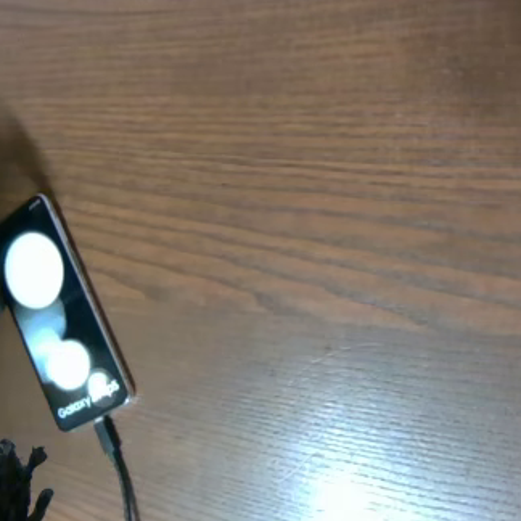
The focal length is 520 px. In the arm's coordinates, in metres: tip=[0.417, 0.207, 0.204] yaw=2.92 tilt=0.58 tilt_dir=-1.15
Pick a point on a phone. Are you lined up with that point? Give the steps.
Phone: at (71, 348)
Where the gripper would land: (407, 355)
Offset right in the picture ≈ -0.230 m
Offset up in the picture ≈ -0.006 m
Picture right, in the arm's axes = (cos(yaw), sin(yaw)) = (cos(2.92), sin(2.92)) = (-0.976, 0.220)
Picture up, in the arm's axes = (-sin(yaw), cos(yaw)) = (-0.220, -0.976)
Move = offset right × picture right + offset up × picture up = -0.230 × (-0.976, 0.220) + (-0.006) × (-0.220, -0.976) = (0.226, -0.045) m
New position = tip + move = (0.417, 0.207) + (0.226, -0.045) = (0.643, 0.162) m
Length of the move = √(0.226² + (-0.045)²) = 0.230 m
Lined up (within 0.02 m)? 0.230 ≥ 0.02, so no
